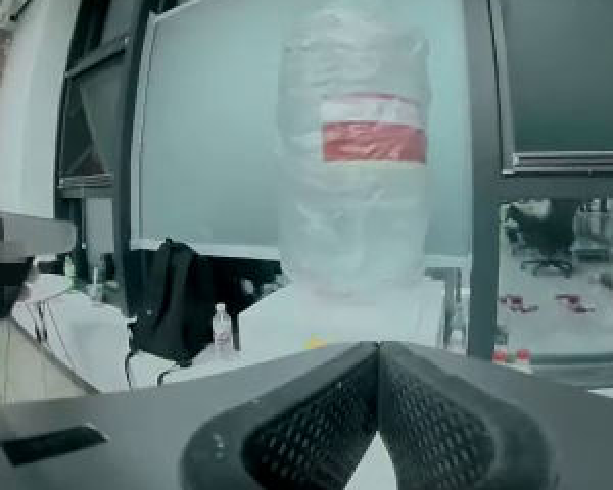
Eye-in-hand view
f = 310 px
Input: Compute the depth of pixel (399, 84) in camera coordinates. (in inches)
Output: around 15.2 in
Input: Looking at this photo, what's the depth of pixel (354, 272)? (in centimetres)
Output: around 45.1 cm
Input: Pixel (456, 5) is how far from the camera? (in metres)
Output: around 0.767 m
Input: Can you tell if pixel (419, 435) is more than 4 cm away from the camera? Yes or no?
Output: yes
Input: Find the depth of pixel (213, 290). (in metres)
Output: around 1.330 m
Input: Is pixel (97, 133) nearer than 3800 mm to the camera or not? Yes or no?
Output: yes
